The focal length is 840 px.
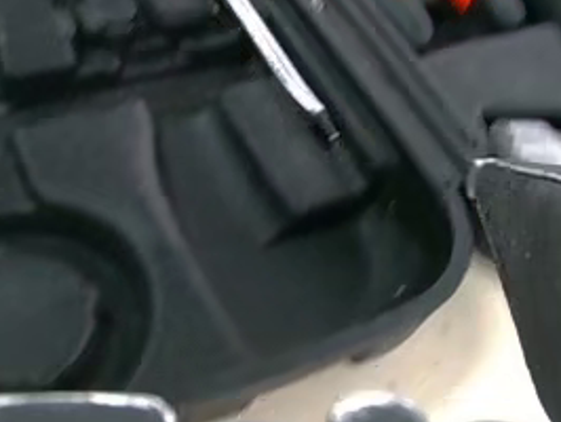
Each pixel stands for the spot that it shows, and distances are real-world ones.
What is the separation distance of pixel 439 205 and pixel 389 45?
0.055 meters

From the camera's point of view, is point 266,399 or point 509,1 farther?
point 509,1

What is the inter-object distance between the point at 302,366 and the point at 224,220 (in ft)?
0.155

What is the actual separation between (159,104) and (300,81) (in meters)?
0.040

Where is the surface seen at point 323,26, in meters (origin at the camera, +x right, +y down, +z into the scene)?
(0.012, -0.053, 0.239)

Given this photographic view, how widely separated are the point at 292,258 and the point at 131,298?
0.143 ft

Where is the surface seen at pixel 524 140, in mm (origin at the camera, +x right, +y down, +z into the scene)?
(64, -19, 232)

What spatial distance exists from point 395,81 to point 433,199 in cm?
3.9

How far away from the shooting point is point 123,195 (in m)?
0.197

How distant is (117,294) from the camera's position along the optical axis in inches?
7.31

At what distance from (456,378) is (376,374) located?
0.78 inches

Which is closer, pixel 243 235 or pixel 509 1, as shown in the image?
pixel 243 235

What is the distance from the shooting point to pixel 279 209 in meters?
0.213

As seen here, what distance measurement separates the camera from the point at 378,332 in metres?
0.178

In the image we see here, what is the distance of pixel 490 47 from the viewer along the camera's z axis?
25.0cm

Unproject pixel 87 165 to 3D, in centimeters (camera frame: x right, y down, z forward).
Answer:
(-4.7, -1.1, 20.1)

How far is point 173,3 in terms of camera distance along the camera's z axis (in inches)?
9.50

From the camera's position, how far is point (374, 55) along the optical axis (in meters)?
0.236

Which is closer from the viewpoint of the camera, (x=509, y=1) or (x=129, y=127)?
(x=129, y=127)

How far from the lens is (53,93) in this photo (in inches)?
8.90

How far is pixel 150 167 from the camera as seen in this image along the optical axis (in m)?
0.202
